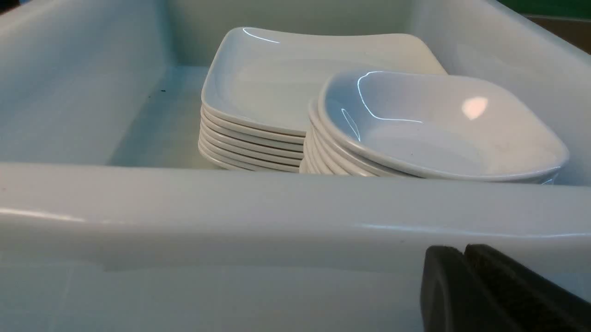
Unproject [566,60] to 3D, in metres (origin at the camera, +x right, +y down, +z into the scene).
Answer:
(0.184, -0.076, 0.285)

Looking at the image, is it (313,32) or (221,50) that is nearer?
(221,50)

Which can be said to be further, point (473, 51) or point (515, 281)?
point (473, 51)

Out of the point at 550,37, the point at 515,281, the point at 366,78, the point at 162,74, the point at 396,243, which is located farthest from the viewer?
the point at 162,74

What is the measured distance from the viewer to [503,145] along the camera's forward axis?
229 mm

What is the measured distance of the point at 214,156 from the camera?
34.9 centimetres

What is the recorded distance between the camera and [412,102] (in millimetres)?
264

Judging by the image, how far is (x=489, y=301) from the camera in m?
0.09

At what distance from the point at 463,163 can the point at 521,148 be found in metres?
0.03

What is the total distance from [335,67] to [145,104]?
0.717 feet

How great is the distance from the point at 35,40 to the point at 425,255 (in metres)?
0.28

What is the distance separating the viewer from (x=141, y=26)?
1.484 feet

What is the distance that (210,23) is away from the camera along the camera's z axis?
550 millimetres

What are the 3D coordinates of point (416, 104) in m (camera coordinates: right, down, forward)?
(0.075, -0.042, 0.264)

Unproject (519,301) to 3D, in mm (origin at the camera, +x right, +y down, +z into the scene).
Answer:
(46, 27, 87)

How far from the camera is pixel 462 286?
0.306 feet

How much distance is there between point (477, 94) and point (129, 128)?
0.33 m

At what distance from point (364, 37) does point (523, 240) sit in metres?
0.43

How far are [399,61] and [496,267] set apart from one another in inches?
15.94

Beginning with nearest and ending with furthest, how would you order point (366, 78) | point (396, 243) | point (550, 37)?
point (396, 243) < point (366, 78) < point (550, 37)

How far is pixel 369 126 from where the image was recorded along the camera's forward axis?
0.25 m

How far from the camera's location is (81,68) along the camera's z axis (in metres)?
0.33

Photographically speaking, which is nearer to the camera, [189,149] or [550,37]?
[550,37]
